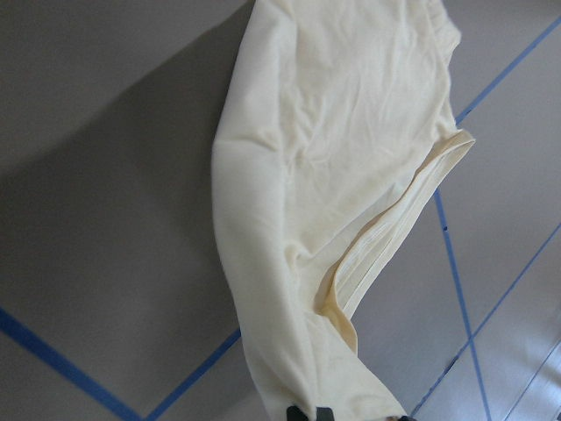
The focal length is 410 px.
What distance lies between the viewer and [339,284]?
44.3 cm

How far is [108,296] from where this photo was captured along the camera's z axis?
0.969ft

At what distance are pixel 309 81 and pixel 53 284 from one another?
247 mm

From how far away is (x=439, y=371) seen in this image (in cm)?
65.7

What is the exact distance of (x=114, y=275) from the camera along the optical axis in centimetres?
29.4

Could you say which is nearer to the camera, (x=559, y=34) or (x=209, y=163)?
(x=209, y=163)

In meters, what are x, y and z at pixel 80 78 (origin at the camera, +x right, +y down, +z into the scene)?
(-0.122, -0.082, 0.248)

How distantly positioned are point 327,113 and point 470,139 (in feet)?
0.790

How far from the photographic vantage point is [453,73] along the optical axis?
1.496 ft

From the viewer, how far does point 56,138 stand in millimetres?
249

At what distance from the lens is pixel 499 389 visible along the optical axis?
855 millimetres

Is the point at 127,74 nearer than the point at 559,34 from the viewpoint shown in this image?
Yes

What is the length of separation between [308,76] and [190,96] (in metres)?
0.105

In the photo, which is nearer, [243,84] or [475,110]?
[243,84]

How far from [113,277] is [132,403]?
0.116 metres

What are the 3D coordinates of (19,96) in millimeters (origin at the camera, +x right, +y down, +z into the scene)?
(-150, -67, 232)

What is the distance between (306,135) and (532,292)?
0.699 metres

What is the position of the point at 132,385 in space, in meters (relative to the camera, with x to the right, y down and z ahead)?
(-0.119, 0.139, 0.328)

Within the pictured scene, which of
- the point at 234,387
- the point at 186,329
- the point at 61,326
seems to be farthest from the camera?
the point at 234,387

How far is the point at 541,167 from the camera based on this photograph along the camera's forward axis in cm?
67.0

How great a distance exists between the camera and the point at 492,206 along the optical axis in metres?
0.602

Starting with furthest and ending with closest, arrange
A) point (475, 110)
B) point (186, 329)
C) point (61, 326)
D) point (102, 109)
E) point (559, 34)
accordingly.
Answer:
1. point (559, 34)
2. point (475, 110)
3. point (186, 329)
4. point (61, 326)
5. point (102, 109)
